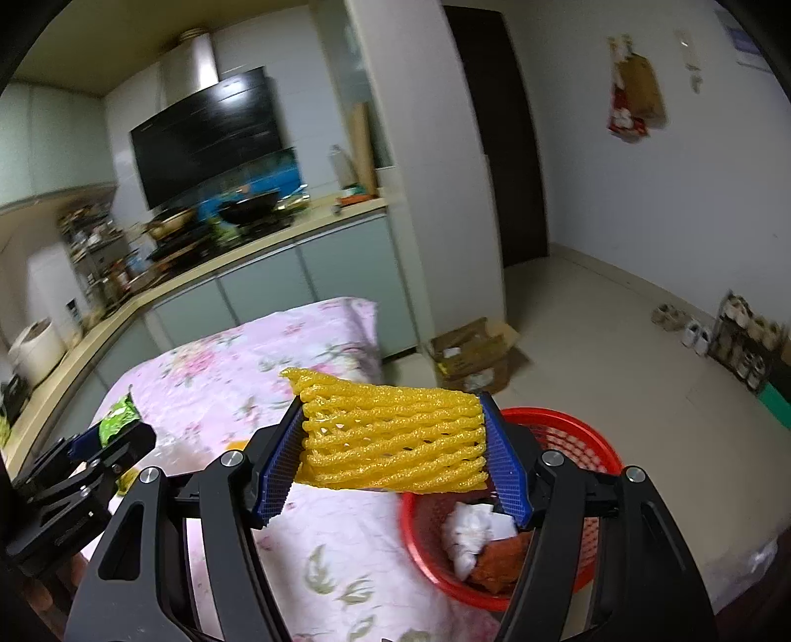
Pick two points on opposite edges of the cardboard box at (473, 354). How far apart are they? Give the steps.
True size ~ 30.6 cm
Endpoints: (429, 347), (508, 360)
Size in pixels = sqrt((508 - 429)**2 + (360 - 347)**2) = 80 px
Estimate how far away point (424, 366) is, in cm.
140.7
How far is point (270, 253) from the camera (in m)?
1.101
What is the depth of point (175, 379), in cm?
47.7
